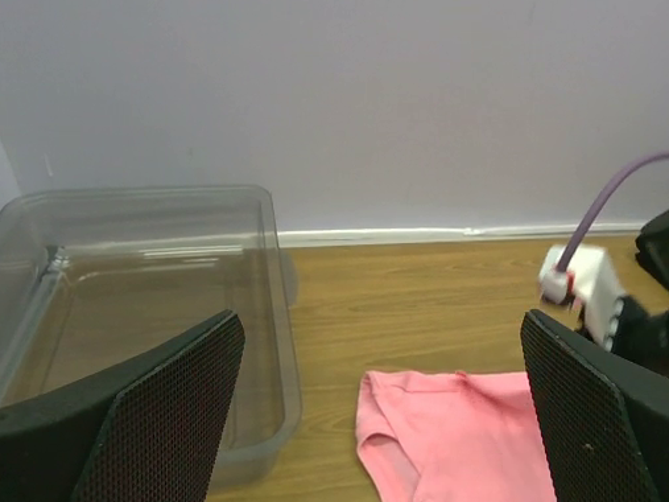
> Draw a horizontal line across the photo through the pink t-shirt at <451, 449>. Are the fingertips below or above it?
Above
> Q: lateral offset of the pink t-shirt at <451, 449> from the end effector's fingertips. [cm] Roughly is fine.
Right: 6 centimetres
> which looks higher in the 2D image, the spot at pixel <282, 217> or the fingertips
The spot at pixel <282, 217>
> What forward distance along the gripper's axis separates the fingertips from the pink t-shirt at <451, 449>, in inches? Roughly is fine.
3 inches
